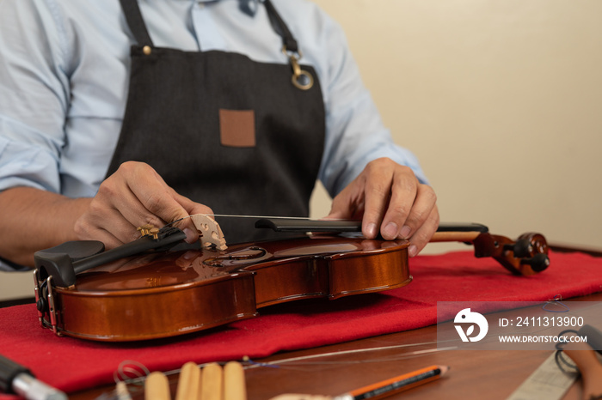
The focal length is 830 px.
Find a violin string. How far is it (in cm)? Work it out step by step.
Position in the image: (320, 356)
Edges: (121, 369), (454, 346)
Span in the image = sqrt((454 - 121)^2 + (369 - 346)^2) = 334 px
Physical span: about 27.6 cm
Distance from the camera = focal length * physical span / span in the image = 830 * 27.6 / 334 = 68.6 cm
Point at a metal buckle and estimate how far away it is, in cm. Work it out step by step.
Position in the image: (297, 71)
Edges: (285, 46), (307, 89)
Span in the image = sqrt((307 - 285)^2 + (89 - 46)^2) = 48 px
Physical span: about 6.8 cm
Distance from the camera = focal length * physical span / span in the image = 830 * 6.8 / 48 = 117.6 cm
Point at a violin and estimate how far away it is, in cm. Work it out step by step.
Position in the image: (230, 276)
Edges: (38, 297), (543, 242)
Span in the image = sqrt((543 - 38)^2 + (297 - 242)^2) = 508 px
Physical span: about 47.2 cm
Distance from the camera = focal length * physical span / span in the image = 830 * 47.2 / 508 = 77.1 cm
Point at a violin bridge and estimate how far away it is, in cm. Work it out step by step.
Position in the image: (209, 232)
Edges: (195, 214), (223, 249)
Span in the image = sqrt((223 - 195)^2 + (249 - 214)^2) = 45 px
Physical span: about 4.6 cm
Distance from the camera = focal length * physical span / span in the image = 830 * 4.6 / 45 = 84.8 cm
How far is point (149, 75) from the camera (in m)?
1.038
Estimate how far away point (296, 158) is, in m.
1.169
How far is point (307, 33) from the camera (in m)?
1.239
